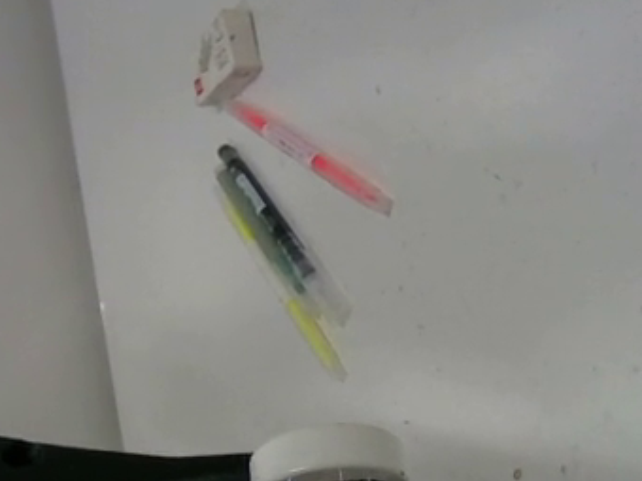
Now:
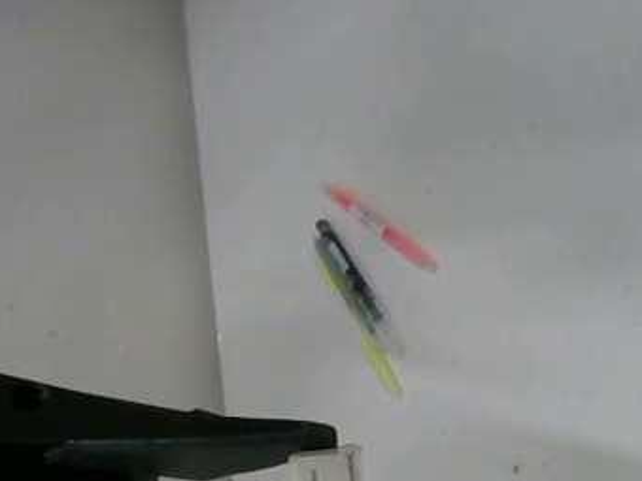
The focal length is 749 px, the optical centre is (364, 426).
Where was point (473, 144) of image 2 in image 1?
[446, 14]
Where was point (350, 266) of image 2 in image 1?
[267, 205]
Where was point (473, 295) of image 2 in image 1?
[448, 235]
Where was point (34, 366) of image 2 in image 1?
out of view
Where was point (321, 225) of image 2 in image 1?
[225, 152]
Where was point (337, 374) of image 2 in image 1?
[254, 349]
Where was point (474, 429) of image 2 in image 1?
[453, 419]
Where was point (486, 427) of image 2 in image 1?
[470, 417]
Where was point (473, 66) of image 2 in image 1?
out of view
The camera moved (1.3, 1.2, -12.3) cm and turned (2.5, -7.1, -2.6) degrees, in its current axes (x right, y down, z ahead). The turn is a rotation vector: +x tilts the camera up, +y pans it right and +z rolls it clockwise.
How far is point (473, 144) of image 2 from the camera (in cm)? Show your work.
Match in image 1: (446, 14)
Lens distortion: small
With the camera's turn undone = (446, 14) rotated by (-2.5, 7.1, 2.6) degrees = (557, 53)
Disparity in y = 53 - 144 = -91 px
Pixels from centre = 53 - 426 = -373 px
Depth = (focal length * move down - pixels from centre * move ahead) / disparity = (749 * 1.2 - (-373) * (-12.3)) / (-91) = (898.8 - 4587.9) / (-91) = -3689.1 / (-91) = 40.5 cm
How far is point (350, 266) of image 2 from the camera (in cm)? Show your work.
Match in image 1: (267, 205)
Lens distortion: small
With the camera's turn undone = (267, 205) rotated by (-2.5, 7.1, 2.6) degrees = (370, 240)
Disparity in y = 240 - 266 = -26 px
Pixels from centre = 240 - 426 = -186 px
Depth = (focal length * move down - pixels from centre * move ahead) / disparity = (749 * 1.2 - (-186) * (-12.3)) / (-26) = (898.8 - 2287.8) / (-26) = -1389 / (-26) = 53.4 cm
